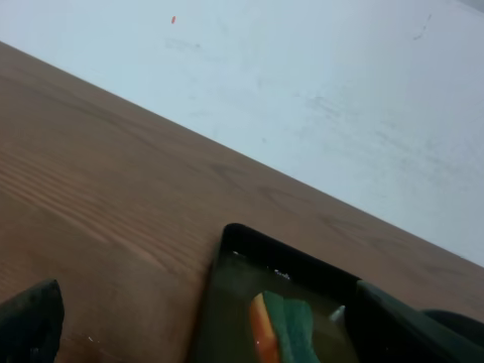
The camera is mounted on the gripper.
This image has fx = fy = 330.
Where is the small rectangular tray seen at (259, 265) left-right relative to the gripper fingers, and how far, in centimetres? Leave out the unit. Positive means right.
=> 6.0
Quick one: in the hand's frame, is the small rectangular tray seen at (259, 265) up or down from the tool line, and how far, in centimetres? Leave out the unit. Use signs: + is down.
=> 17.4
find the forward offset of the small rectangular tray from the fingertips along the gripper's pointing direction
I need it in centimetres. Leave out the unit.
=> 21.9
